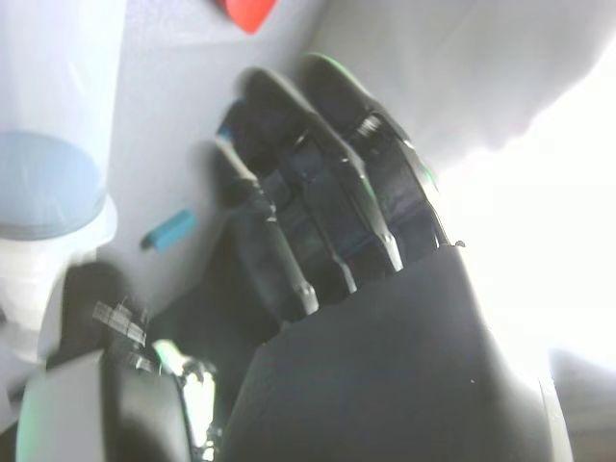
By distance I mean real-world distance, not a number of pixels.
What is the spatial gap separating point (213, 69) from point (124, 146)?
9.8 cm

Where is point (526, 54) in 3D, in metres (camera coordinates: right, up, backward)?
(0.219, 0.202, -0.336)

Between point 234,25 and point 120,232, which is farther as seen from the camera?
point 120,232

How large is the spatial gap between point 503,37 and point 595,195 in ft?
0.806

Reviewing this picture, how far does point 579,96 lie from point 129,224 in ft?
1.718

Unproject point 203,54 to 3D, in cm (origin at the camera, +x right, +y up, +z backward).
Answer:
(-9.6, 14.6, -24.5)

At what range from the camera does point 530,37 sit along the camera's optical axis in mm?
325

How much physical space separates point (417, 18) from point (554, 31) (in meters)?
0.142

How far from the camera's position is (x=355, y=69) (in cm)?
39.2

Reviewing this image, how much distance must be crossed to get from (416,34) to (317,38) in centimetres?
11.4

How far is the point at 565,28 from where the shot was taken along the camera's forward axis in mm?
312

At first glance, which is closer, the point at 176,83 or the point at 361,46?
the point at 176,83

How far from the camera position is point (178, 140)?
302 millimetres

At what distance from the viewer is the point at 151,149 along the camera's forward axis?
280 mm

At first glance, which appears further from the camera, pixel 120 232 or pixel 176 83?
pixel 120 232

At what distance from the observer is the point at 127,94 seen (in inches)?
8.49

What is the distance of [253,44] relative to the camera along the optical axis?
0.285 metres

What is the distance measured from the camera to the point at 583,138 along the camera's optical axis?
1.220 feet

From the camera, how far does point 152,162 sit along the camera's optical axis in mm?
296

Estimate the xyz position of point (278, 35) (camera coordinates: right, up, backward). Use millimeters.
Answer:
(-46, 200, -305)

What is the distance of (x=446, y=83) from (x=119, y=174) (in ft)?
1.200
